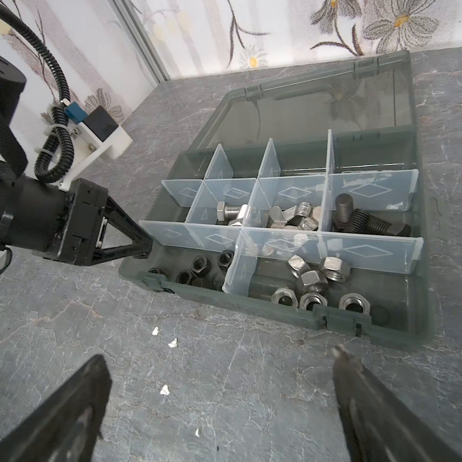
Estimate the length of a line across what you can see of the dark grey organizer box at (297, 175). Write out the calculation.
Physical size ≈ 31.6 cm
Edge pixels: (187, 150), (445, 210)
Size in the image = sqrt((445 - 187)^2 + (210 - 150)^2) = 265 px
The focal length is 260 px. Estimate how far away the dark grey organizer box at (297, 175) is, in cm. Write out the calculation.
Distance = focal length * physical size / size in the image = 260 * 31.6 / 265 = 31.0 cm
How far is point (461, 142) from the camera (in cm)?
28.3
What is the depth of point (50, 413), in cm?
6.6
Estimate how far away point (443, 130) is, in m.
0.300
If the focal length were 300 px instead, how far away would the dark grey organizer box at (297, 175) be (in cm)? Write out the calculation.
Distance = focal length * physical size / size in the image = 300 * 31.6 / 265 = 35.8 cm
